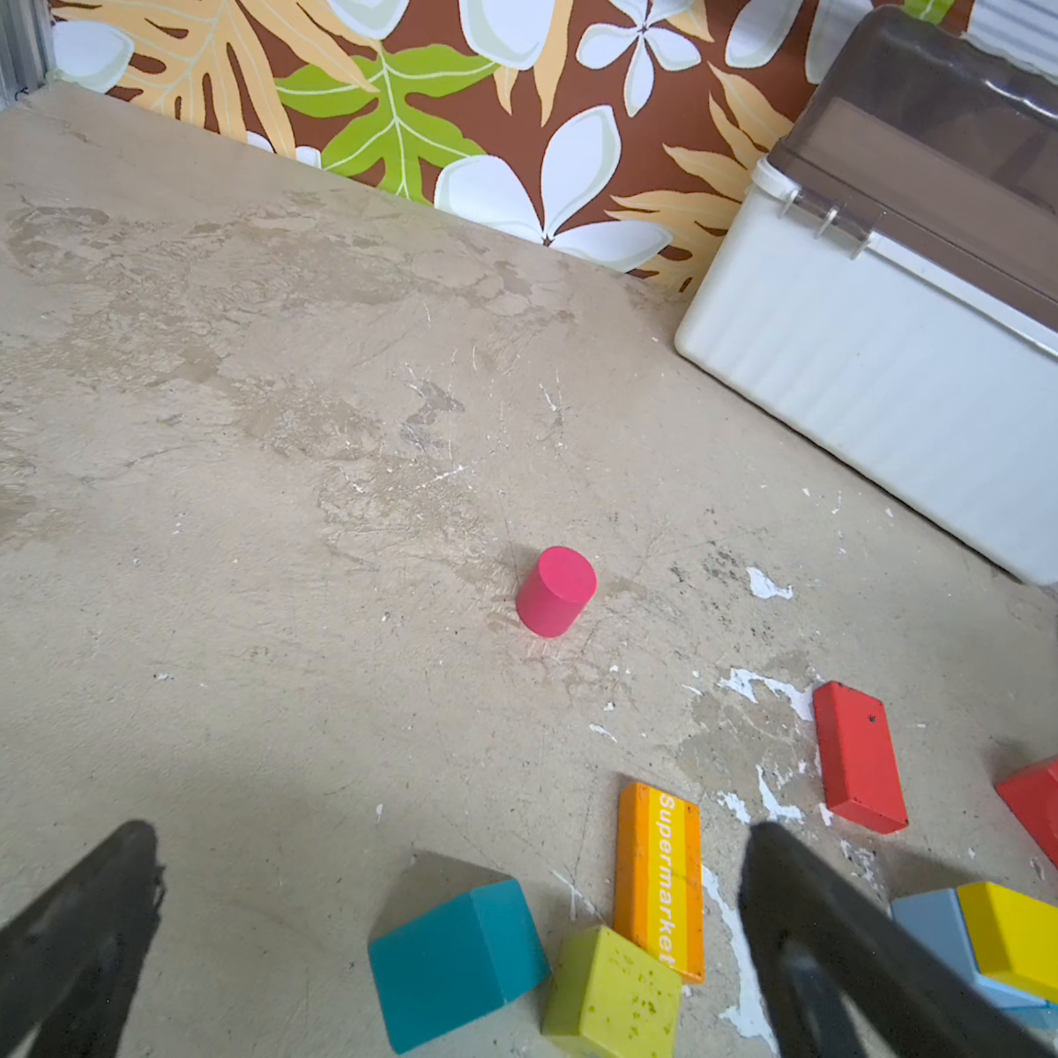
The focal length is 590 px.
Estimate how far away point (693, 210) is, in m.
0.55
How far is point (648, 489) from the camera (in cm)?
37.8
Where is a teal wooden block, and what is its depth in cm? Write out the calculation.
Position in the image: (455, 961)
Edges: (380, 999), (534, 926)
Apparent span = √((534 − 380)² + (999 − 926)²) = 170 px
True span ≈ 5.4 cm
Distance = focal length × true span / apparent span = 590 × 5.4 / 170 = 18.7 cm
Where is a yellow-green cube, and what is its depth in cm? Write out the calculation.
Position in the image: (611, 994)
Edges: (550, 985), (679, 1005)
Apparent span = √((679 − 550)² + (1005 − 985)²) = 131 px
True span ≈ 4.0 cm
Distance = focal length × true span / apparent span = 590 × 4.0 / 131 = 18.0 cm
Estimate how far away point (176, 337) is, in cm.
34.4
